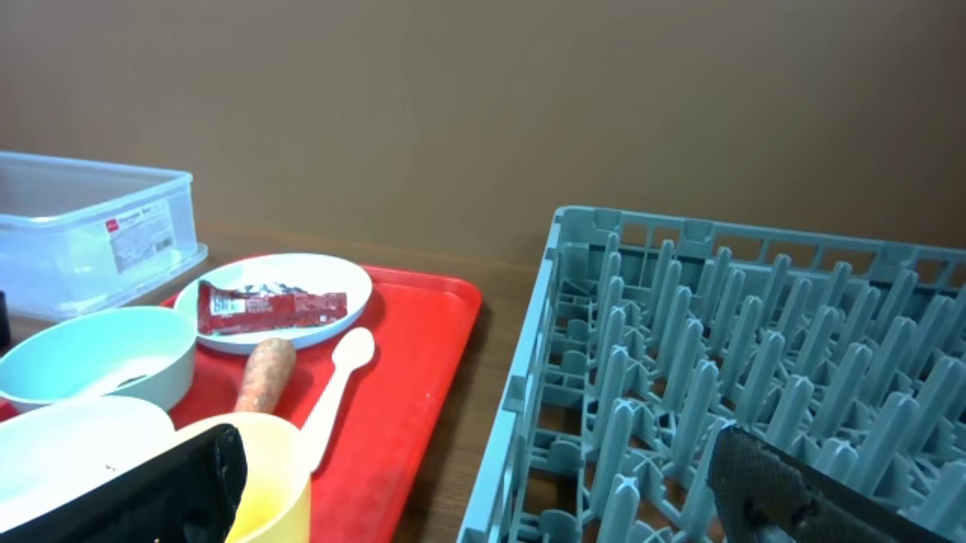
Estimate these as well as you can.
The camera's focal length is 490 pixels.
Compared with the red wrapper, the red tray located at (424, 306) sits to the right in the photo.
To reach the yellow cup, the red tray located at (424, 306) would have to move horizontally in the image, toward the left.
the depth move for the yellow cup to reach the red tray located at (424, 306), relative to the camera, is farther
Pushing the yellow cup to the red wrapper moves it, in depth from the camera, farther
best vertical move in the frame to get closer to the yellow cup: down
